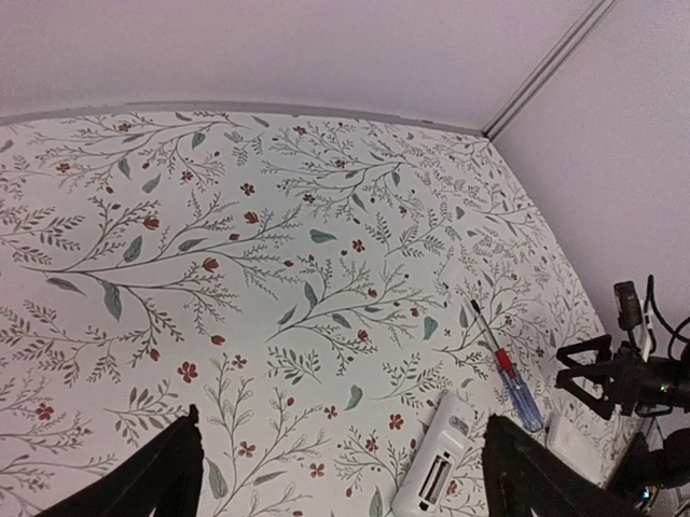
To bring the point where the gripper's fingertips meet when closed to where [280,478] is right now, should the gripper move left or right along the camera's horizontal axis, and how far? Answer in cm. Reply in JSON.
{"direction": "left", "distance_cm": 5.0}

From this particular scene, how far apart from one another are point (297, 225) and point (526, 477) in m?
0.36

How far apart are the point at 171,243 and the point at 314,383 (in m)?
0.19

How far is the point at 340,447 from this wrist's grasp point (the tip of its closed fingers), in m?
0.23

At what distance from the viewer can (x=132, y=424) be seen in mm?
230

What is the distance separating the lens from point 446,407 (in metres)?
0.34

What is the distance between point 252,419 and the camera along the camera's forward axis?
0.28m

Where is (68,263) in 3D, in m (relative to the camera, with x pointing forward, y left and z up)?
(0.268, 0.245, -0.009)

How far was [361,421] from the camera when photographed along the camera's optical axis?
0.31 m

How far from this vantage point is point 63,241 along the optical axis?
0.27 meters

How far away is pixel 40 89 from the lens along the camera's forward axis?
312 millimetres

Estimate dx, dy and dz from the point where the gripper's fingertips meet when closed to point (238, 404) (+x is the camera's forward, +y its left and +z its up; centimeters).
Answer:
(18.4, 8.5, -7.2)

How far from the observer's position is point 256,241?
14.52 inches

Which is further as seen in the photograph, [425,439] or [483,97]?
[483,97]

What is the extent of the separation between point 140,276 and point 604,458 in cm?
68.3

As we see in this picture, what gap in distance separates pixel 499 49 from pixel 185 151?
0.58 meters

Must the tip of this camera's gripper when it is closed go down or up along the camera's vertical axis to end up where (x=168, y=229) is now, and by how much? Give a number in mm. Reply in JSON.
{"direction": "up", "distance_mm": 75}

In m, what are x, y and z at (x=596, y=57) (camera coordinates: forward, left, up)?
(0.567, -0.534, 0.410)

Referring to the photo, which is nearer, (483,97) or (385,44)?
(385,44)

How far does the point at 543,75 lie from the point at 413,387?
720mm

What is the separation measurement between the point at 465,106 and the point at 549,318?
0.46 m

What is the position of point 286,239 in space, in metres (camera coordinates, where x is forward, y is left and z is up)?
(0.386, 0.059, 0.015)

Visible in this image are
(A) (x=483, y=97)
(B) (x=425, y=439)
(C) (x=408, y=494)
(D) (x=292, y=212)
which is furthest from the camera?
(A) (x=483, y=97)

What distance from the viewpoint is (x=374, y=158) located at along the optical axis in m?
0.53

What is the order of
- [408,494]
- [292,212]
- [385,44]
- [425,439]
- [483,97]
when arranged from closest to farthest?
[408,494] < [425,439] < [292,212] < [385,44] < [483,97]

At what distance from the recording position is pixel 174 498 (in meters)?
0.08

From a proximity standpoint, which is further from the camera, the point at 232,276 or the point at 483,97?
the point at 483,97
